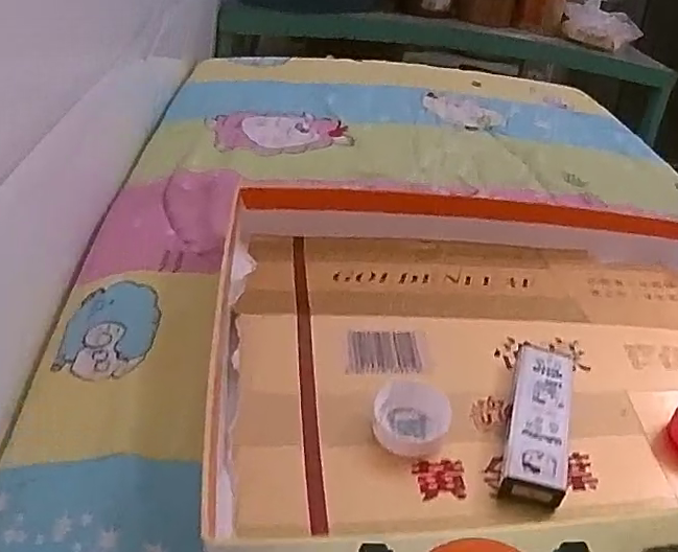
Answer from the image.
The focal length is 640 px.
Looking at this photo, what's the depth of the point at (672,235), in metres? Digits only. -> 0.390
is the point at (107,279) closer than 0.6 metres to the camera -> yes
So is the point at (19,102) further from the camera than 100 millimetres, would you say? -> yes
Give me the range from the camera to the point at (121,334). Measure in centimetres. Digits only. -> 29.6
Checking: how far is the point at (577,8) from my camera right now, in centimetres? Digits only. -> 105.5
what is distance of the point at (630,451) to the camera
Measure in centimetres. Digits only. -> 24.9
